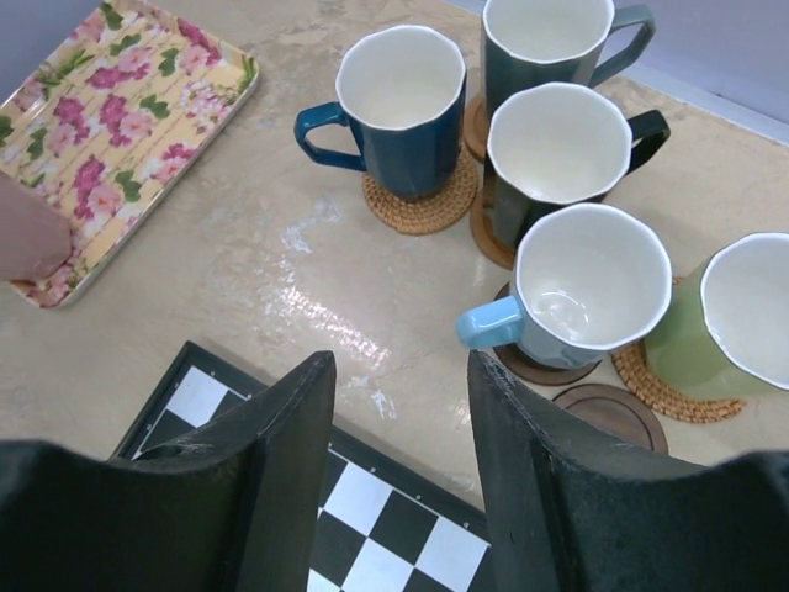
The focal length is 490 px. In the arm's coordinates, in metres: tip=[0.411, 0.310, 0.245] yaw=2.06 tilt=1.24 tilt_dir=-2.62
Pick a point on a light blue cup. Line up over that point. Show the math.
Light blue cup: at (571, 276)
Going straight down, the gripper lands at: (434, 434)
Gap right in the picture ≈ 0.095 m
Gap up in the picture ≈ 0.094 m
Picture right, in the arm's axes = (cos(yaw), sin(yaw)) = (cos(2.06), sin(2.06)) = (-0.470, 0.883)
Picture up, in the arm's axes = (-sin(yaw), cos(yaw)) = (-0.883, -0.470)
Move = gap right × picture right + gap up × picture up = 0.095 × (-0.470, 0.883) + 0.094 × (-0.883, -0.470) = (-0.128, 0.040) m
Target = tip + move = (0.411, 0.310) + (-0.128, 0.040) = (0.283, 0.350) m
Length of the move = √((-0.128)² + 0.040²) = 0.134 m
Lined up already (within 0.02 m)? 0.134 ≥ 0.02, so no
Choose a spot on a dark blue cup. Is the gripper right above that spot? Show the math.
Dark blue cup: at (401, 79)
Going straight down, the gripper lands at: (434, 434)
Gap right in the picture ≈ -0.011 m
Gap up in the picture ≈ 0.217 m
Picture right, in the arm's axes = (cos(yaw), sin(yaw)) = (cos(2.06), sin(2.06)) = (-0.470, 0.883)
Picture up, in the arm's axes = (-sin(yaw), cos(yaw)) = (-0.883, -0.470)
Move = gap right × picture right + gap up × picture up = -0.011 × (-0.470, 0.883) + 0.217 × (-0.883, -0.470) = (-0.186, -0.112) m
Target = tip + move = (0.411, 0.310) + (-0.186, -0.112) = (0.225, 0.198) m
Length of the move = √((-0.186)² + (-0.112)²) = 0.217 m
Lined up (within 0.02 m)? 0.217 ≥ 0.02, so no
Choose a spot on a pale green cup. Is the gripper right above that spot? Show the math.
Pale green cup: at (719, 345)
Going straight down, the gripper lands at: (434, 434)
Gap right in the picture ≈ 0.148 m
Gap up in the picture ≈ 0.029 m
Picture right, in the arm's axes = (cos(yaw), sin(yaw)) = (cos(2.06), sin(2.06)) = (-0.470, 0.883)
Picture up, in the arm's axes = (-sin(yaw), cos(yaw)) = (-0.883, -0.470)
Move = gap right × picture right + gap up × picture up = 0.148 × (-0.470, 0.883) + 0.029 × (-0.883, -0.470) = (-0.095, 0.117) m
Target = tip + move = (0.411, 0.310) + (-0.095, 0.117) = (0.316, 0.427) m
Length of the move = √((-0.095)² + 0.117²) = 0.151 m
Lined up (within 0.02 m)? 0.151 ≥ 0.02, so no
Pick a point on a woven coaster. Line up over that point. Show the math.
Woven coaster: at (432, 215)
Going straight down, the gripper lands at: (434, 434)
Gap right in the picture ≈ 0.003 m
Gap up in the picture ≈ 0.175 m
Picture right, in the arm's axes = (cos(yaw), sin(yaw)) = (cos(2.06), sin(2.06)) = (-0.470, 0.883)
Picture up, in the arm's axes = (-sin(yaw), cos(yaw)) = (-0.883, -0.470)
Move = gap right × picture right + gap up × picture up = 0.003 × (-0.470, 0.883) + 0.175 × (-0.883, -0.470) = (-0.156, -0.080) m
Target = tip + move = (0.411, 0.310) + (-0.156, -0.080) = (0.255, 0.230) m
Length of the move = √((-0.156)² + (-0.080)²) = 0.175 m
Lined up already (within 0.02 m)? 0.175 ≥ 0.02, so no
